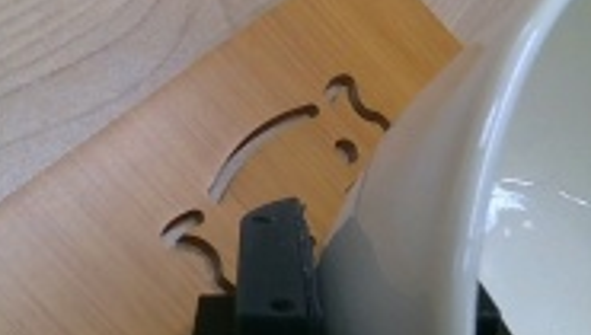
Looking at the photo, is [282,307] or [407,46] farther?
[407,46]

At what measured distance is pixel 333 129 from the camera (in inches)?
6.12

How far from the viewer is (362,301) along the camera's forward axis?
0.086 m

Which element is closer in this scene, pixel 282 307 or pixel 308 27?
pixel 282 307

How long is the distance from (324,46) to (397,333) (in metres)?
0.099

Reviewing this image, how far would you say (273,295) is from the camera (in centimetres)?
8.4

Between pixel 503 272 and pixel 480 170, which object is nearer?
pixel 480 170

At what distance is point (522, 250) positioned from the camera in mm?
169

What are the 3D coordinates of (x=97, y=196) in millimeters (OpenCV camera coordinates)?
(-36, 5, 125)

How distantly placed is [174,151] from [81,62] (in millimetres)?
26

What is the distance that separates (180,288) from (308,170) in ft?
0.129

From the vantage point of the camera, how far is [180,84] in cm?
14.3

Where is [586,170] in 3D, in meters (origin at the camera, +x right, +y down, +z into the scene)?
(0.071, 0.001, 0.173)

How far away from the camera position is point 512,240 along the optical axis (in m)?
0.168

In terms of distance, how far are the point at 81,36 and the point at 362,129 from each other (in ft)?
0.209

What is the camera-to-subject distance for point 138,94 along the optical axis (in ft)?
0.464

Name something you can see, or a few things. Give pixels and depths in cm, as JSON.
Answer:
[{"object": "board", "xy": [126, 253], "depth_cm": 12.2}]

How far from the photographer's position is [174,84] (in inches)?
5.59
